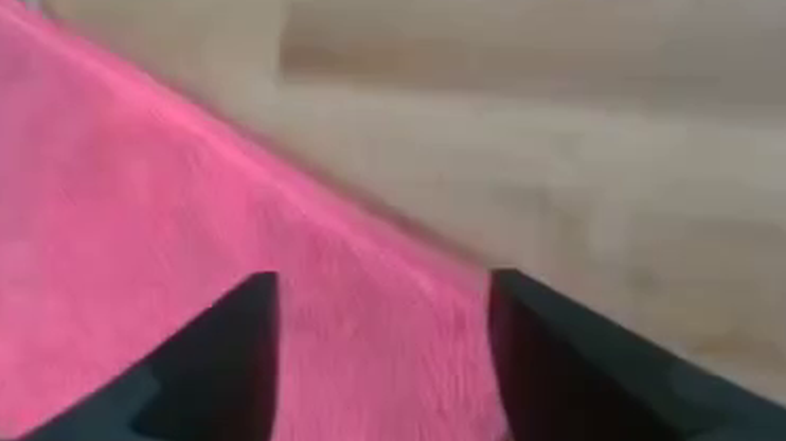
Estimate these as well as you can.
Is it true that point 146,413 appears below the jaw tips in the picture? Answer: Yes
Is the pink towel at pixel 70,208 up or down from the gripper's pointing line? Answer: Down
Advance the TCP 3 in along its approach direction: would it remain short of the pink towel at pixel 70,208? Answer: Yes
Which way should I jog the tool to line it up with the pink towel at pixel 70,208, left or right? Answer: Left
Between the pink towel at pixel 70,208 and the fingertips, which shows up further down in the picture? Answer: The fingertips
